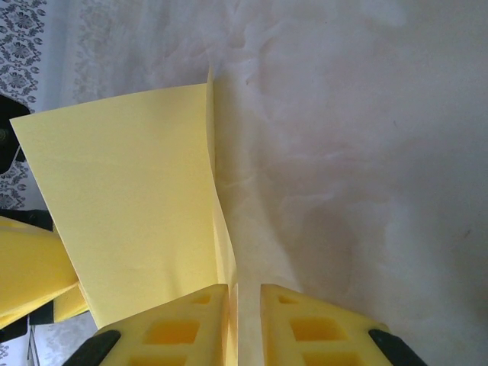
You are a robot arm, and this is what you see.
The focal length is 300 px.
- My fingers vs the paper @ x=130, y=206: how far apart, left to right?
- Something like 4.5 centimeters left.
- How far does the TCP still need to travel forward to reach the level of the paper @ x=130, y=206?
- 3.2 centimeters from the fingertips.
